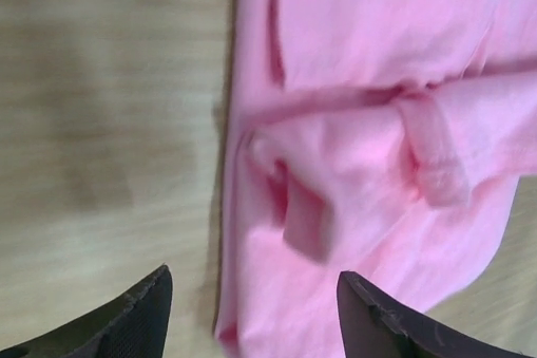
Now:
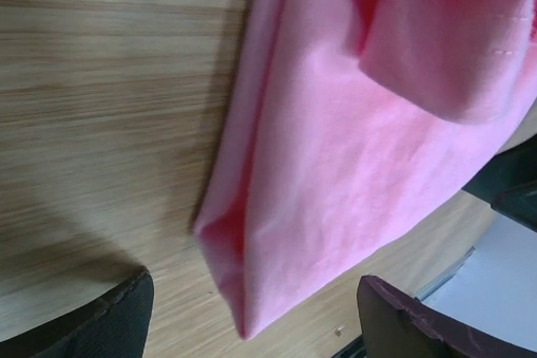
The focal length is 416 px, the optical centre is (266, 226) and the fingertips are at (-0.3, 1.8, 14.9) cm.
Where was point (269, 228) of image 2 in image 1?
[254, 330]
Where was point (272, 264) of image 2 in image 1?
[261, 356]
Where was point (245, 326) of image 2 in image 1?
out of view
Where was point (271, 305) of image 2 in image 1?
out of view
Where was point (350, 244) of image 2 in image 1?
[334, 342]
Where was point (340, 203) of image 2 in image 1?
[315, 313]
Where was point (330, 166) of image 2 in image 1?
[300, 287]
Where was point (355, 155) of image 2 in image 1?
[318, 281]
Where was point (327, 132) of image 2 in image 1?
[291, 266]
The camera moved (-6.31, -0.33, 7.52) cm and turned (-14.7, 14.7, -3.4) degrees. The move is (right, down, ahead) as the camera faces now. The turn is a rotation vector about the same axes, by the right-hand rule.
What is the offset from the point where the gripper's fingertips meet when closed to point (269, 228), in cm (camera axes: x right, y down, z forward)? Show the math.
Same point in image 1: (254, 330)
Lens distortion: small
Corrected for the turn = (254, 330) rotated by (14.7, -14.7, 3.4) degrees = (142, 219)
Parallax in x = 142 - 269 = -127 px
Pixels from centre = 142 - 266 = -124 px
Depth = (focal length * move right - pixels from centre * move ahead) / parallax = (416 * (-6.31) - (-124) * 7.52) / (-127) = (-2624.96 - (-932.48)) / (-127) = -1692.48 / (-127) = 13.3 cm
Right of the camera = (x - centre x) * depth / focal length = (269 - 266) * 13.3 / 416 = 0.1 cm
Down from the camera = (y - centre y) * depth / focal length = (228 - 226) * 13.3 / 416 = 0.1 cm
From the fingertips = (right, down, depth) - fingertips = (0.1, 0.1, 13.3) - (-0.3, 1.8, 14.9) = (0.4, -1.7, -1.6) cm
Would the fingertips close on that exact spot? no
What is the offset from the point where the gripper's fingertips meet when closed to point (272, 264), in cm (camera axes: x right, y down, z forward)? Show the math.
Same point in image 1: (261, 356)
Lens distortion: small
Corrected for the turn = (261, 356) rotated by (14.7, -14.7, 3.4) degrees = (149, 244)
Parallax in x = 149 - 272 = -123 px
Pixels from centre = 149 - 266 = -117 px
Depth = (focal length * move right - pixels from centre * move ahead) / parallax = (416 * (-6.31) - (-117) * 7.52) / (-123) = (-2624.96 - (-879.84)) / (-123) = -1745.12 / (-123) = 14.2 cm
Right of the camera = (x - centre x) * depth / focal length = (272 - 266) * 14.2 / 416 = 0.2 cm
Down from the camera = (y - centre y) * depth / focal length = (264 - 226) * 14.2 / 416 = 1.3 cm
From the fingertips = (right, down, depth) - fingertips = (0.2, 1.3, 14.2) - (-0.3, 1.8, 14.9) = (0.5, -0.5, -0.7) cm
Would the fingertips close on that exact spot? yes
